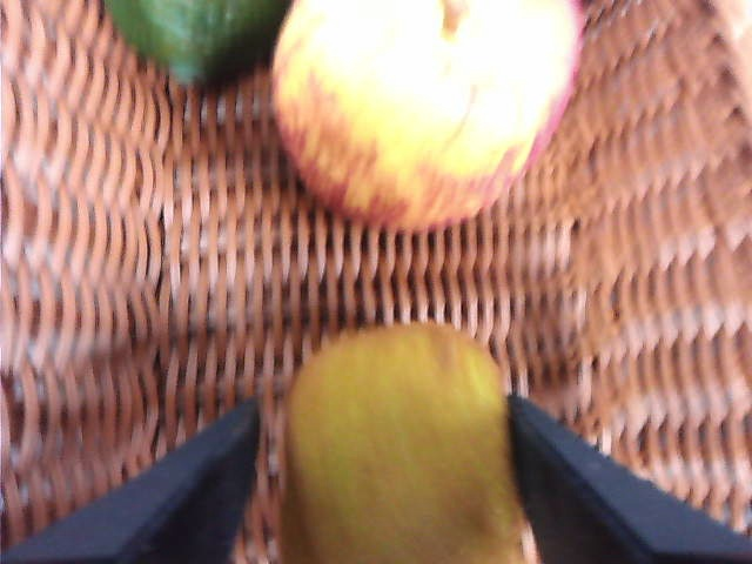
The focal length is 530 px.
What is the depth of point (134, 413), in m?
0.137
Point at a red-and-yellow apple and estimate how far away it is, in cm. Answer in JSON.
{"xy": [424, 106], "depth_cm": 10.5}
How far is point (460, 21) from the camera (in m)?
0.108
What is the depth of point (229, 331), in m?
0.153
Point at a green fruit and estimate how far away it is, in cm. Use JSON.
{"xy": [193, 35], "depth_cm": 13.5}
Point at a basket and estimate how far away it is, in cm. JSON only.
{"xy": [142, 304], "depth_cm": 14.5}
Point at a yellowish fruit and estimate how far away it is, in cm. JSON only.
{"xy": [400, 452], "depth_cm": 10.5}
